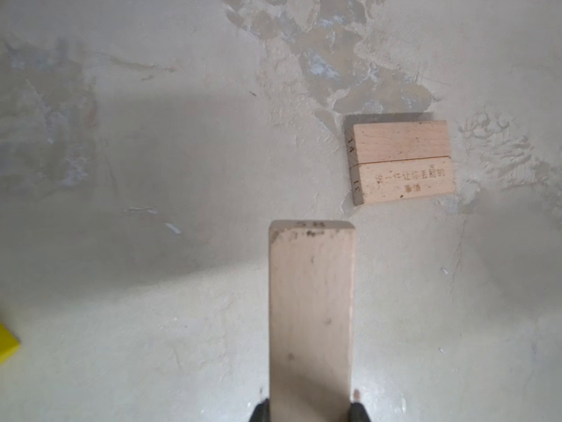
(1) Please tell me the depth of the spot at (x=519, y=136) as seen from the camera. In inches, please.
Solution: 9.5 in.
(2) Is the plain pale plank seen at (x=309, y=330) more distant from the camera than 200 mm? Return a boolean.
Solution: False
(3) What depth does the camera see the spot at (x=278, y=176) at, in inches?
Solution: 7.8 in.
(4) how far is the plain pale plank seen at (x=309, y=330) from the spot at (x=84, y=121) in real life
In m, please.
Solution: 0.168 m.
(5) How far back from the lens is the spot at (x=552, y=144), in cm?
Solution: 24.8 cm.
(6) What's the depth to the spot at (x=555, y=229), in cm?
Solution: 23.9 cm.
